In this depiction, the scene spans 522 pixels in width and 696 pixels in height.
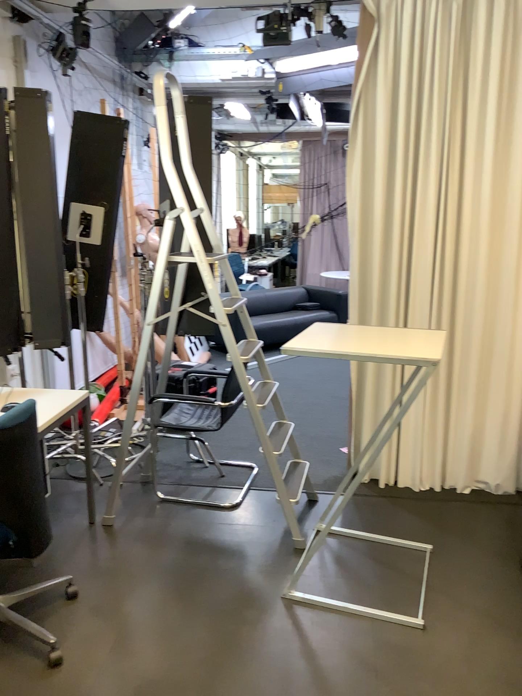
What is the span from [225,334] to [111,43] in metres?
2.46

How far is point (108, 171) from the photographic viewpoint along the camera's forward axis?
353 cm

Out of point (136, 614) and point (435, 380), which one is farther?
point (435, 380)

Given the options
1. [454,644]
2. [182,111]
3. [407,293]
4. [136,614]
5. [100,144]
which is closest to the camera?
[454,644]

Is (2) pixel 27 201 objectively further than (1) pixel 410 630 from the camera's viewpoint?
Yes

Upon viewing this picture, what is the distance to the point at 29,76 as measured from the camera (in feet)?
12.3

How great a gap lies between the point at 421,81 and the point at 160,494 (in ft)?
8.74

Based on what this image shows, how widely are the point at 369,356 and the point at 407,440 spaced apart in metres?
1.38

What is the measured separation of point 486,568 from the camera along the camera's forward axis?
2.66 meters

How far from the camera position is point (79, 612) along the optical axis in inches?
93.4

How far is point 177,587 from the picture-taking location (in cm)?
253

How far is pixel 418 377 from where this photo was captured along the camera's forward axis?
7.09 feet

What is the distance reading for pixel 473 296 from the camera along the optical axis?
3174 millimetres

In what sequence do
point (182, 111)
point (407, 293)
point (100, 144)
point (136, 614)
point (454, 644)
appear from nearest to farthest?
point (454, 644)
point (136, 614)
point (182, 111)
point (407, 293)
point (100, 144)

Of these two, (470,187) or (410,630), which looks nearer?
(410,630)

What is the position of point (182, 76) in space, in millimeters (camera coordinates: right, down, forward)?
(-394, -1337, 2928)

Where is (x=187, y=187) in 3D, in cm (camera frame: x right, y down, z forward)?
(-36, -77, 292)

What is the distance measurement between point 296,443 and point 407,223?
6.17ft

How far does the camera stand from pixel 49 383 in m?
3.19

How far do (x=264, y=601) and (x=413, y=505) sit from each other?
117 cm

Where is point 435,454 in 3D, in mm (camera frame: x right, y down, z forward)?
(1030, 669, 3402)

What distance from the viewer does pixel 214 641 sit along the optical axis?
2205 millimetres

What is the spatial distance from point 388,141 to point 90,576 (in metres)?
2.61
